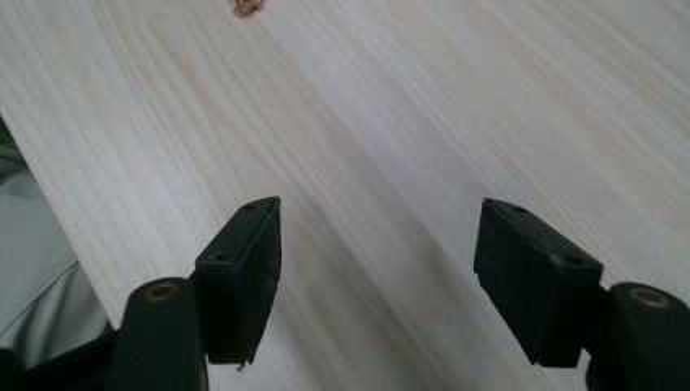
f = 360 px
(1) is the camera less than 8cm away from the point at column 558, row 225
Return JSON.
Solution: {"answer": false}
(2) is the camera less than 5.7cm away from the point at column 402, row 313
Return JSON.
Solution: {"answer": false}
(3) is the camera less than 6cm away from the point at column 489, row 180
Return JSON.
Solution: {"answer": false}
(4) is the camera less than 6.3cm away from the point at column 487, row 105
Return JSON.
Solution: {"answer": false}
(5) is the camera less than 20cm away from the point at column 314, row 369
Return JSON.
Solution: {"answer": true}
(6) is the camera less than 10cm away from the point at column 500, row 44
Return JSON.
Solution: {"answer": false}
